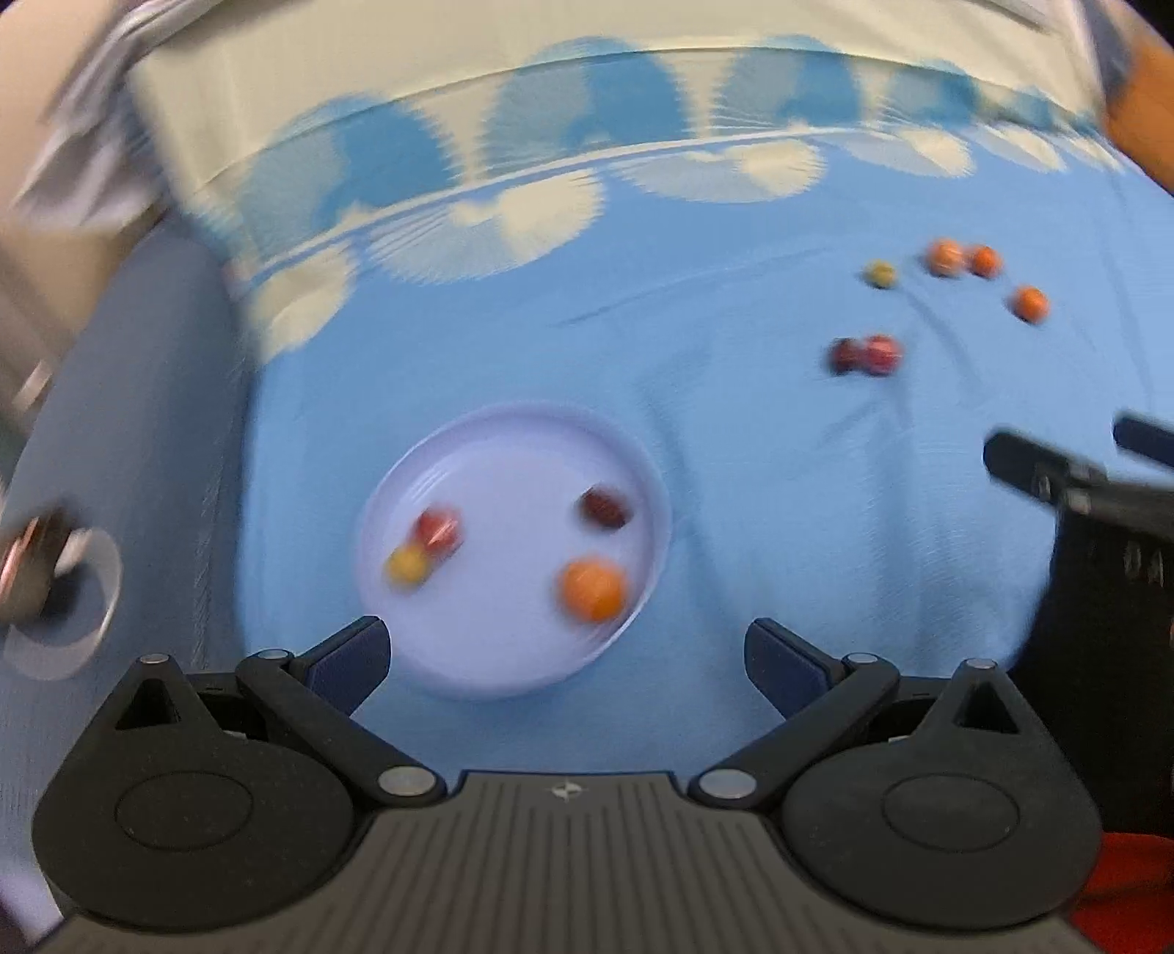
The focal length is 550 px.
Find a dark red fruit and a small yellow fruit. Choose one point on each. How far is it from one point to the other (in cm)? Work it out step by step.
Dark red fruit: pixel (607, 507), depth: about 33.4 cm
Small yellow fruit: pixel (408, 565), depth: about 33.2 cm
Gap in the image plane: about 13.0 cm
Depth gap = 33.4 - 33.2 = 0.2 cm
Distance = sqrt(gap in the image plane^2 + depth gap^2) = sqrt(13.0^2 + 0.2^2) = 13.0 cm
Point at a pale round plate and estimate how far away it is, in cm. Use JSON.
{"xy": [513, 660], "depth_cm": 30.3}
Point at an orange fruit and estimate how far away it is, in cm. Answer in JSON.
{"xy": [593, 589], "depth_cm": 29.6}
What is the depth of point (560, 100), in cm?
52.5
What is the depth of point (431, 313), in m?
0.51
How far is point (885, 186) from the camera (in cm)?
51.3
